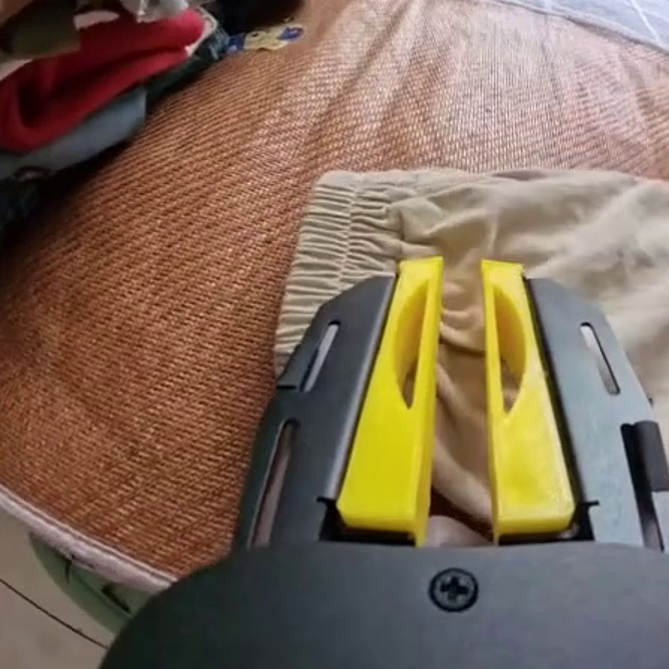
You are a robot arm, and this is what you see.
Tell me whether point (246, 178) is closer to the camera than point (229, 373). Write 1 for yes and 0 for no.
0
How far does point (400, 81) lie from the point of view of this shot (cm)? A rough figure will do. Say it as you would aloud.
Sixty-six centimetres.
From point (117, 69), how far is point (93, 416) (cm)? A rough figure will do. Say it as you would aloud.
Forty-two centimetres.
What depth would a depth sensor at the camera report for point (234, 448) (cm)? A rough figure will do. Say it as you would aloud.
Forty-one centimetres.
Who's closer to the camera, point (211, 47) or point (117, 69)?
Point (117, 69).
